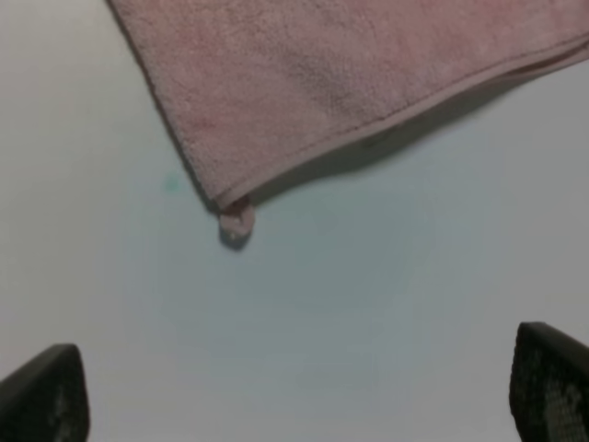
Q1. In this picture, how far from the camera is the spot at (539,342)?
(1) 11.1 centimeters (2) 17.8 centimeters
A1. (1) 11.1 centimeters

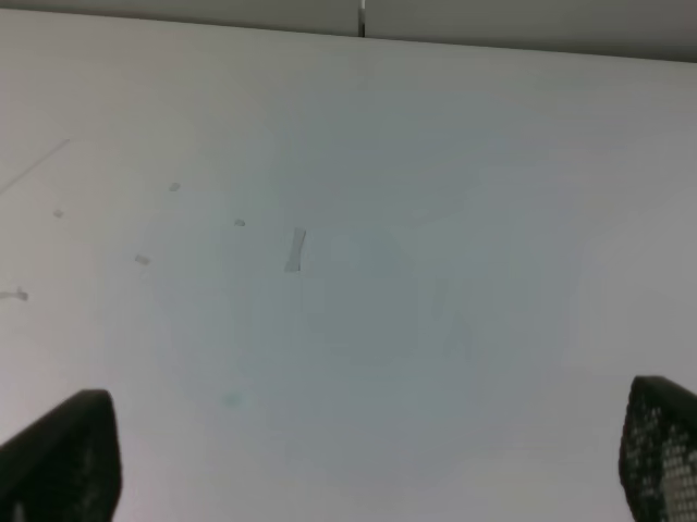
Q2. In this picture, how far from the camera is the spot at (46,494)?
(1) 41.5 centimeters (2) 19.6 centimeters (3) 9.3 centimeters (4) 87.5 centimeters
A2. (3) 9.3 centimeters

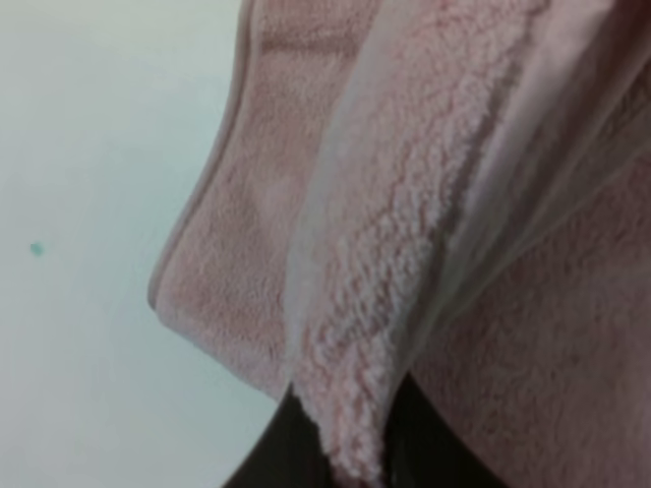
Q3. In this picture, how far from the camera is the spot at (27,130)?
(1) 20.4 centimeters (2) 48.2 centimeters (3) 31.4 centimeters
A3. (3) 31.4 centimeters

